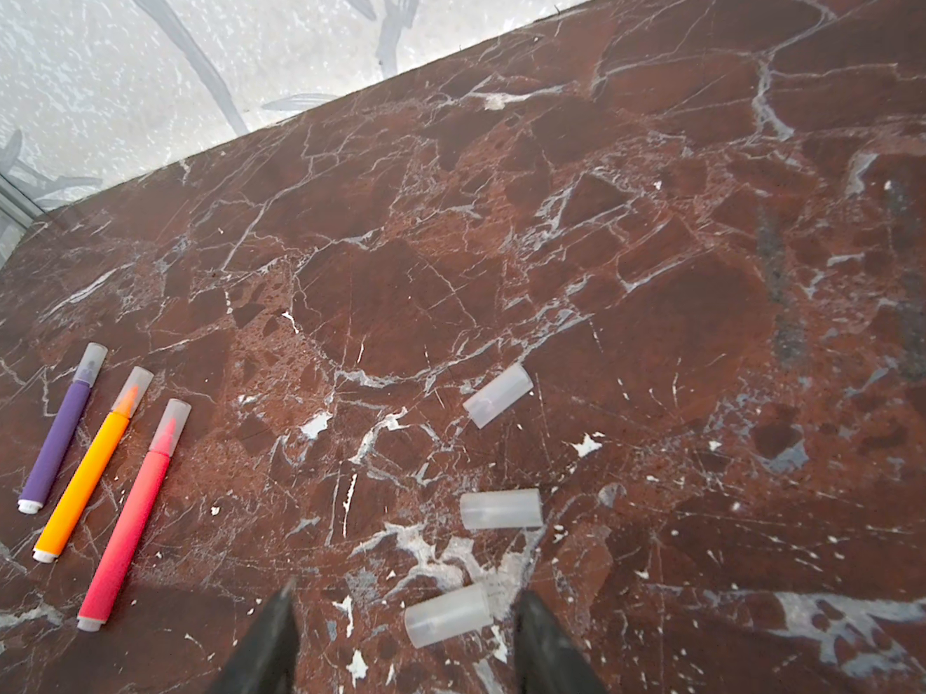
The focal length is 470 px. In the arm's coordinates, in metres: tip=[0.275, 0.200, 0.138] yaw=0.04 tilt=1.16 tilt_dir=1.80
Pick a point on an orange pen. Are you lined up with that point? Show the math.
Orange pen: at (71, 505)
Going straight down, the gripper lands at: (531, 671)
Offset right in the image ≈ -0.292 m
Offset up in the image ≈ 0.095 m
Image right, in the arm's axes = (cos(yaw), sin(yaw)) = (cos(0.04), sin(0.04)) = (0.999, 0.040)
Image up, in the arm's axes = (-sin(yaw), cos(yaw)) = (-0.040, 0.999)
Move = offset right × image right + offset up × image up = -0.292 × (0.999, 0.040) + 0.095 × (-0.040, 0.999) = (-0.296, 0.083) m
Goal = tip + move = (0.275, 0.200) + (-0.296, 0.083) = (-0.021, 0.283) m
Length of the move = √((-0.296)² + 0.083²) = 0.307 m
Lined up (within 0.02 m)? 0.307 ≥ 0.02, so no
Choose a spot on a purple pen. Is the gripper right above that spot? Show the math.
Purple pen: at (75, 400)
Going straight down, the gripper lands at: (531, 671)
Offset right in the image ≈ -0.339 m
Offset up in the image ≈ 0.183 m
Image right, in the arm's axes = (cos(yaw), sin(yaw)) = (cos(0.04), sin(0.04)) = (0.999, 0.040)
Image up, in the arm's axes = (-sin(yaw), cos(yaw)) = (-0.040, 0.999)
Move = offset right × image right + offset up × image up = -0.339 × (0.999, 0.040) + 0.183 × (-0.040, 0.999) = (-0.346, 0.169) m
Goal = tip + move = (0.275, 0.200) + (-0.346, 0.169) = (-0.071, 0.369) m
Length of the move = √((-0.346)² + 0.169²) = 0.385 m
Lined up (within 0.02 m)? 0.385 ≥ 0.02, so no
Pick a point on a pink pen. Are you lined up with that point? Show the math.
Pink pen: at (113, 567)
Going straight down, the gripper lands at: (531, 671)
Offset right in the image ≈ -0.237 m
Offset up in the image ≈ 0.054 m
Image right, in the arm's axes = (cos(yaw), sin(yaw)) = (cos(0.04), sin(0.04)) = (0.999, 0.040)
Image up, in the arm's axes = (-sin(yaw), cos(yaw)) = (-0.040, 0.999)
Move = offset right × image right + offset up × image up = -0.237 × (0.999, 0.040) + 0.054 × (-0.040, 0.999) = (-0.239, 0.044) m
Goal = tip + move = (0.275, 0.200) + (-0.239, 0.044) = (0.036, 0.244) m
Length of the move = √((-0.239)² + 0.044²) = 0.243 m
Lined up (within 0.02 m)? 0.243 ≥ 0.02, so no
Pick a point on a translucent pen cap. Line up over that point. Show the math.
Translucent pen cap: at (141, 377)
Going straight down, the gripper lands at: (531, 671)
Offset right in the image ≈ -0.272 m
Offset up in the image ≈ 0.188 m
Image right, in the arm's axes = (cos(yaw), sin(yaw)) = (cos(0.04), sin(0.04)) = (0.999, 0.040)
Image up, in the arm's axes = (-sin(yaw), cos(yaw)) = (-0.040, 0.999)
Move = offset right × image right + offset up × image up = -0.272 × (0.999, 0.040) + 0.188 × (-0.040, 0.999) = (-0.279, 0.177) m
Goal = tip + move = (0.275, 0.200) + (-0.279, 0.177) = (-0.004, 0.377) m
Length of the move = √((-0.279)² + 0.177²) = 0.330 m
Lined up already (within 0.02 m)? 0.330 ≥ 0.02, so no
